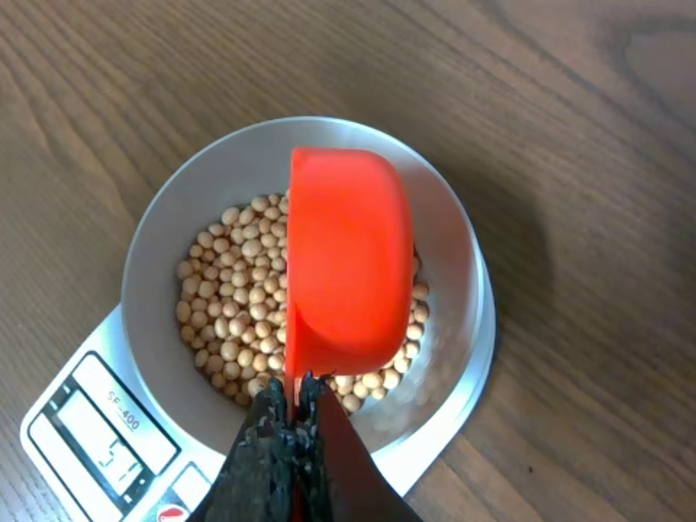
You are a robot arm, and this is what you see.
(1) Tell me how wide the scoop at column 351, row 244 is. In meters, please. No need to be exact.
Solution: I'd estimate 0.03 meters.
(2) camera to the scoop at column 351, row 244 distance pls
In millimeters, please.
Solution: Approximately 108 millimeters.
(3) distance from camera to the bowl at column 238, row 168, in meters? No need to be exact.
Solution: Around 0.18 meters.
